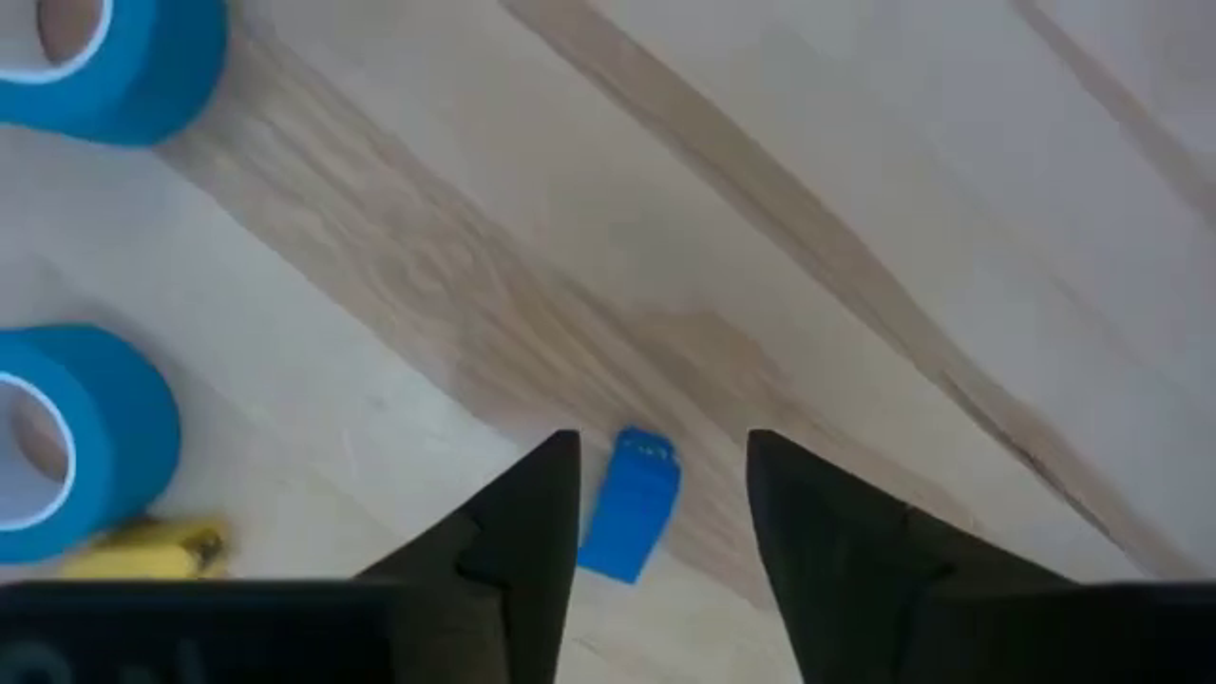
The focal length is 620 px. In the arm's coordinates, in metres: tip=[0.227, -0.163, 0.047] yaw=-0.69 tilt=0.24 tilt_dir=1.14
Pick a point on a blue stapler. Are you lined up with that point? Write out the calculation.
Blue stapler: pixel (627, 502)
Going straight down, the gripper lands at: (663, 392)
Error right in the image ≈ -0.009 m
Error up in the image ≈ -0.025 m
Image right, in the arm's axes = (cos(yaw), sin(yaw)) = (cos(-0.69), sin(-0.69)) = (0.771, -0.637)
Image up, in the arm's axes = (-sin(yaw), cos(yaw)) = (0.637, 0.771)
Move = error right × image right + error up × image up = -0.009 × (0.771, -0.637) + (-0.025) × (0.637, 0.771) = (-0.023, -0.014) m
Target = tip + move = (0.227, -0.163) + (-0.023, -0.014) = (0.204, -0.177) m
Distance to move = √((-0.023)² + (-0.014)²) = 0.027 m
Lined up (within 0.02 m)? 0.027 ≥ 0.02, so no
